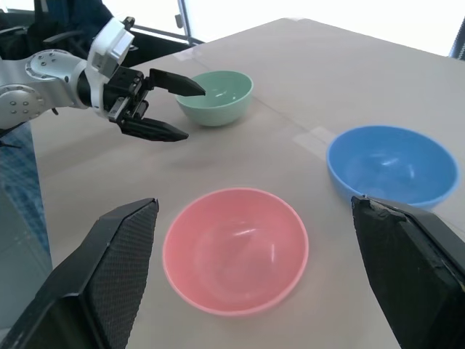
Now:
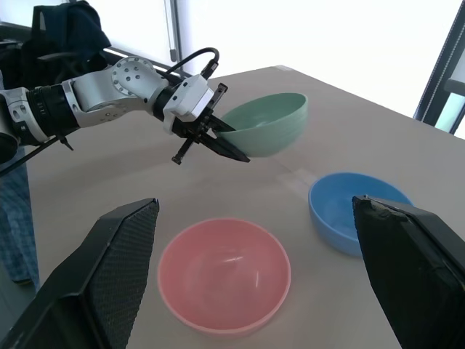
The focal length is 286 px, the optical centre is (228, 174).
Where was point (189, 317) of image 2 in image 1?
[198, 297]
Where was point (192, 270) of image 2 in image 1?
[201, 247]
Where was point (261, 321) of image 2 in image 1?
[274, 300]
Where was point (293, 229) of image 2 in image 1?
[311, 194]
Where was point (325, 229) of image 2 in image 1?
[346, 192]
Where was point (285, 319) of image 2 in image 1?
[304, 293]
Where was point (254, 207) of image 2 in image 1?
[267, 174]
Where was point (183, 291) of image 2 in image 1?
[192, 270]
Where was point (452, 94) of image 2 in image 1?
out of view
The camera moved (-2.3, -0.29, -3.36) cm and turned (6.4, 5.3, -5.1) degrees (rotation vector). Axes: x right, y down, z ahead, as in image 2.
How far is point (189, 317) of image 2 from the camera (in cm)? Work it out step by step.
Same point in image 1: (198, 297)
Lens distortion: small
With the camera's turn undone = (198, 297) rotated by (-6.4, -5.3, 5.1) degrees = (155, 335)
Shift in x = 155 - 189 = -34 px
Pixels from centre = 155 - 228 = -73 px
Depth = (focal length * move right - pixels from centre * move ahead) / shift = (286 * (-2.3) - (-73) * (-3.36)) / (-34) = (-657.8 - 245.28) / (-34) = -903.08 / (-34) = 26.6 cm
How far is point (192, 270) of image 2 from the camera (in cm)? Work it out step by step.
Same point in image 1: (201, 247)
Lens distortion: small
With the camera's turn undone = (201, 247) rotated by (-6.4, -5.3, 5.1) degrees = (164, 279)
Shift in x = 164 - 192 = -28 px
Pixels from centre = 164 - 228 = -64 px
Depth = (focal length * move right - pixels from centre * move ahead) / shift = (286 * (-2.3) - (-64) * (-3.36)) / (-28) = (-657.8 - 215.04) / (-28) = -872.84 / (-28) = 31.2 cm
